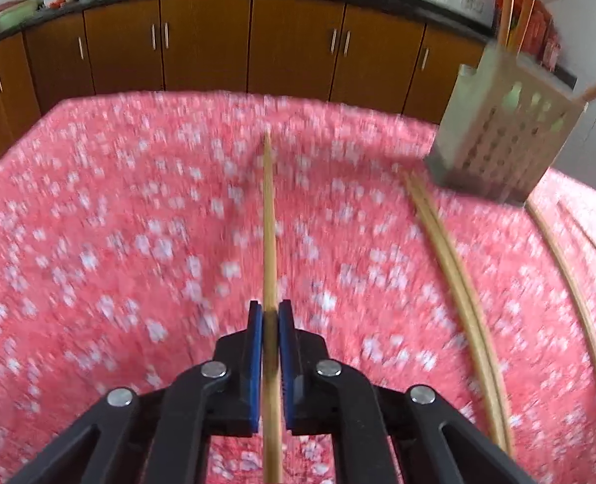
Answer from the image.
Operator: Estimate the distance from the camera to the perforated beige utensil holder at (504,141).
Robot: roughly 21.6 centimeters
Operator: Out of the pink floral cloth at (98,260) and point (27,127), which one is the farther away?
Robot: point (27,127)
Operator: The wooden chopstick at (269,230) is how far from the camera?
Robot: roughly 15.9 centimeters
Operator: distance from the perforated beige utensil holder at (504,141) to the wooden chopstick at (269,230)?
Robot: roughly 22.5 centimeters
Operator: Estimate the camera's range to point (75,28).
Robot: roughly 80.9 centimeters
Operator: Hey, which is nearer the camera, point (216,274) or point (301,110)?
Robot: point (216,274)
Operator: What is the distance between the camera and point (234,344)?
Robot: roughly 8.7 centimeters
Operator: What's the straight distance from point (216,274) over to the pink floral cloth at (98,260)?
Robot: roughly 7.5 centimeters
